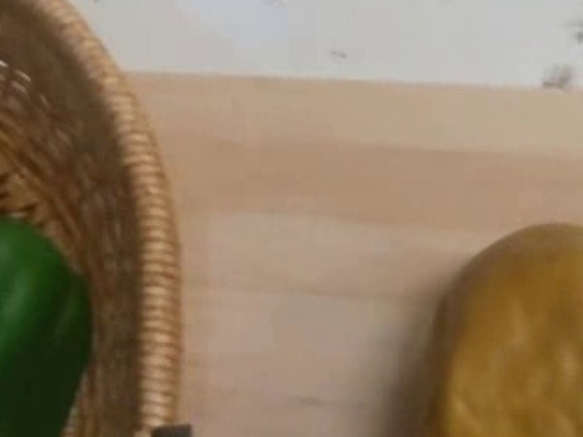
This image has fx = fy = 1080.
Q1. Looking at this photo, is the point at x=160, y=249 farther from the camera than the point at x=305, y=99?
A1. Nope.

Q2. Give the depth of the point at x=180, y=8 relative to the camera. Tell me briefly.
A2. 14.9 in or so.

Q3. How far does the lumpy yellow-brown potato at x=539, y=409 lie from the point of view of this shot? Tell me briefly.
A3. Around 10.4 in.

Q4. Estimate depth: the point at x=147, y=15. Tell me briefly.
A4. Estimated at 14.9 in.

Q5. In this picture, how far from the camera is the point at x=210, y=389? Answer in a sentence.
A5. The point at x=210, y=389 sits about 13.1 in away.

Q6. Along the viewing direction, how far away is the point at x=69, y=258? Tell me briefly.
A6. Close to 12.8 in.

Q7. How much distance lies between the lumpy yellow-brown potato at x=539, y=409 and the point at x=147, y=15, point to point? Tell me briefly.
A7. Roughly 7.8 in in a straight line.

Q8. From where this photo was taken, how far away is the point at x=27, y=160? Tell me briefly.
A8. 13.5 in or so.

